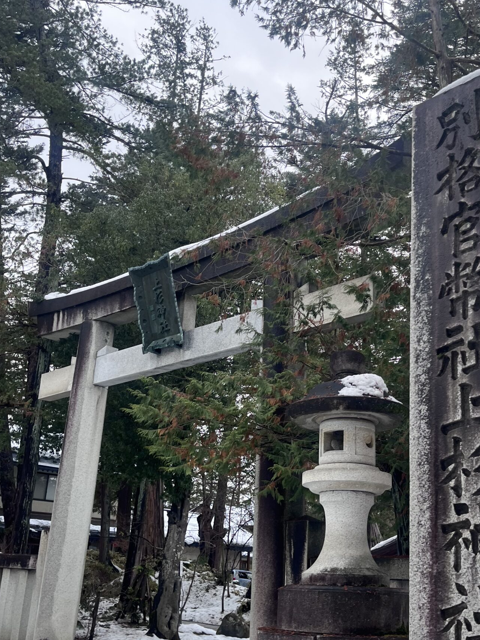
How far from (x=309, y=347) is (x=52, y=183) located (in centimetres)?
971

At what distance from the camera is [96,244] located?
1277 centimetres

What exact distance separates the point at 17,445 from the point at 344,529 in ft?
55.1

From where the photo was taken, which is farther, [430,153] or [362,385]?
[362,385]

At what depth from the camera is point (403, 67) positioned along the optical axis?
7322 mm

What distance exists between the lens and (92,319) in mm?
11110

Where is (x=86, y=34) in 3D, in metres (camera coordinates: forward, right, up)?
(16.31, -3.49, 6.53)

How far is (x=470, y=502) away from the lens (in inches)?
115

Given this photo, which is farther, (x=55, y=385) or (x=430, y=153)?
(x=55, y=385)

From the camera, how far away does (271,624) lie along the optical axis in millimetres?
6910

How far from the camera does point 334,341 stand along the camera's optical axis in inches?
276

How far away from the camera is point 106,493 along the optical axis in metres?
20.5

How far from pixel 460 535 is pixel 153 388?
5.24m

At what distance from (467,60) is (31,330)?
925 cm

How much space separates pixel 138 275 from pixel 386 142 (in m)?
4.47

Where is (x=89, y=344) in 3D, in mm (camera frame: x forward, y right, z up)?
(11056, -2396, -406)

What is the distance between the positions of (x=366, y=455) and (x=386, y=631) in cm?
128

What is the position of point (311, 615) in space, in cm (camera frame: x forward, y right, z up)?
(463, 50, -208)

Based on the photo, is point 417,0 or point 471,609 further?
point 417,0

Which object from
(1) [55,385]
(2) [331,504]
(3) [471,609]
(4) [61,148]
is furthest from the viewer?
(4) [61,148]

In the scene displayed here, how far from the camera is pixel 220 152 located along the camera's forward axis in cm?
700

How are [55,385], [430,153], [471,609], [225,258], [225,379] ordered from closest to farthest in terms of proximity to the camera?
[471,609] < [430,153] < [225,379] < [225,258] < [55,385]

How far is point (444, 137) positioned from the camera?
12.5ft
